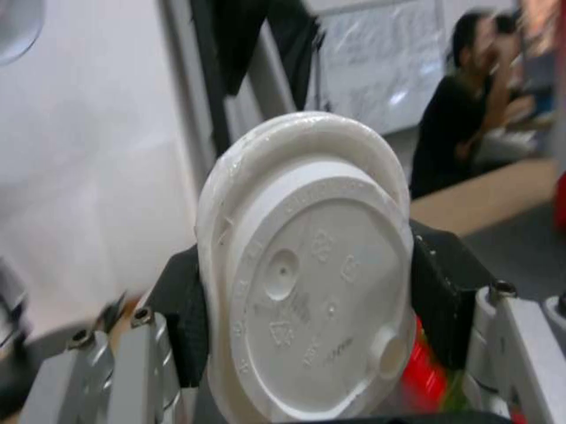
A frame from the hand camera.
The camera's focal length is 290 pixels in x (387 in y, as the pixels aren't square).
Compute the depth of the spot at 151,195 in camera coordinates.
About 22.6 inches.
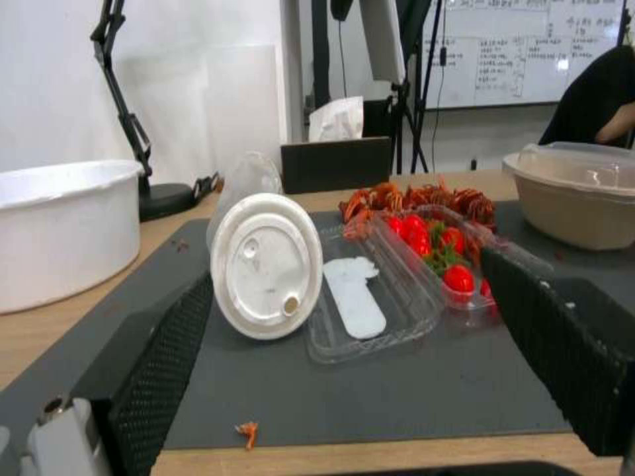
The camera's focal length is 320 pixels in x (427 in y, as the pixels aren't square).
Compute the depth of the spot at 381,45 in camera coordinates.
About 51.0 inches.
